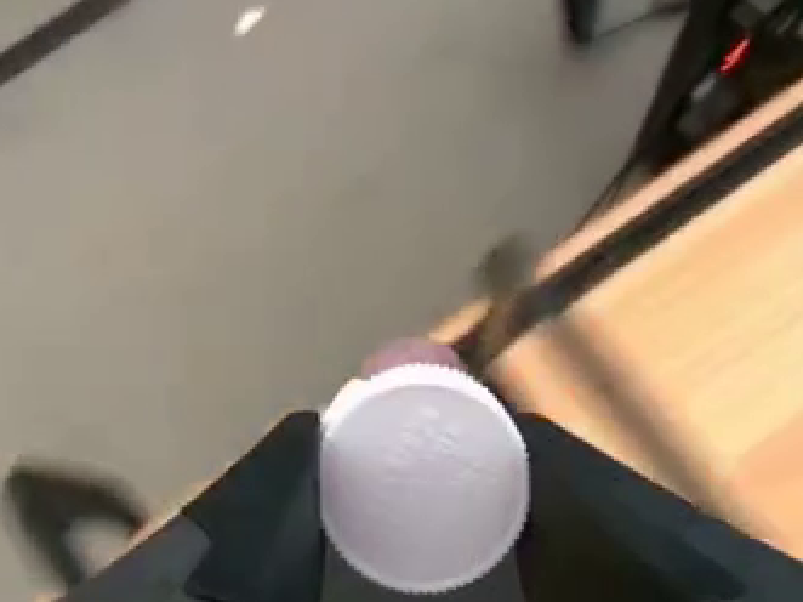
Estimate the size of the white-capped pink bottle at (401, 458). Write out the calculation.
True size ≈ 2.8 cm
Edges: (339, 391), (497, 562)
Size in pixels = √((497 − 339)² + (562 − 391)²) = 233 px
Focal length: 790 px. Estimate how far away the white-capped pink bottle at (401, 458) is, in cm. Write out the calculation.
Distance = focal length × true size / size in pixels = 790 × 2.8 / 233 = 9.5 cm
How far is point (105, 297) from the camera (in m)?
1.388
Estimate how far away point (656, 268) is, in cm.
35.0
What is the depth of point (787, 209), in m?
0.351
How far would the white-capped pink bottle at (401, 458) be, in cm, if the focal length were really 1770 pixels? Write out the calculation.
Distance = focal length × true size / size in pixels = 1770 × 2.8 / 233 = 21.3 cm
